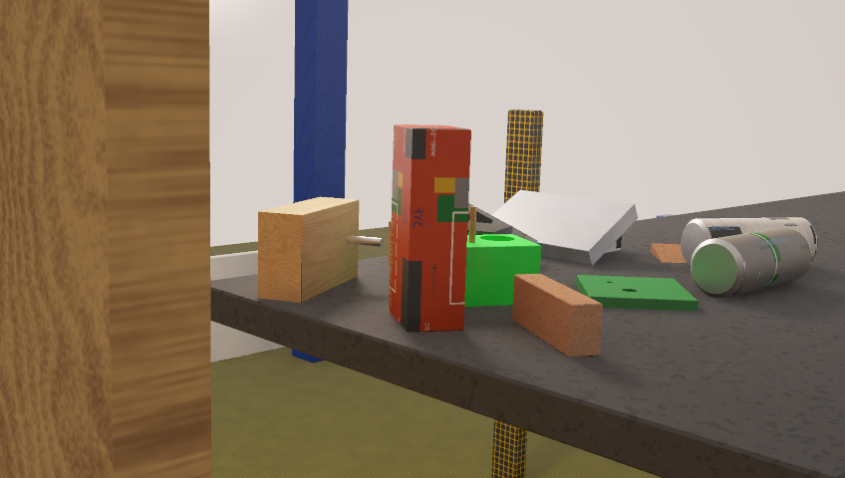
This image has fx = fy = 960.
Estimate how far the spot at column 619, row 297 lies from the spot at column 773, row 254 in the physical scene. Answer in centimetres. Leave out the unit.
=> 17.1
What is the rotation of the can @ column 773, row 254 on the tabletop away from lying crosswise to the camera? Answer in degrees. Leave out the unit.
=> 42
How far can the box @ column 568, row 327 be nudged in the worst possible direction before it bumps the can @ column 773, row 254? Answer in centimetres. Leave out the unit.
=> 19.0
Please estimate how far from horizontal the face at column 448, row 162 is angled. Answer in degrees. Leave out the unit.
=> 90
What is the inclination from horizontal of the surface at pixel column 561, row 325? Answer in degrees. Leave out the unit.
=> 90
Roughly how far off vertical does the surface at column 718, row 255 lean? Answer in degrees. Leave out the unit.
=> 0
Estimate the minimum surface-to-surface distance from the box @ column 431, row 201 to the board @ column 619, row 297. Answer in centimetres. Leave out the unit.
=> 12.7
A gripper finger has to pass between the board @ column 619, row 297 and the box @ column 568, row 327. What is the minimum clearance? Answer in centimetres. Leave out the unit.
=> 6.8
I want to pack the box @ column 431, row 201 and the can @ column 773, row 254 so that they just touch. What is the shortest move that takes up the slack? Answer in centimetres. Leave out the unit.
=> 24.6
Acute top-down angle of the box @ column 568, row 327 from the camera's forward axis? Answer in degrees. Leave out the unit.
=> 17
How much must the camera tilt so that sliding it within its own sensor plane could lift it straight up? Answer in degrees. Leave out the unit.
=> 9
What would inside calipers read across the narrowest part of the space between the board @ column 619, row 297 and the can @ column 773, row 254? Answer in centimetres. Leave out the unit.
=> 1.3
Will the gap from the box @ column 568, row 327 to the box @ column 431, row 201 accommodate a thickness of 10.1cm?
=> No
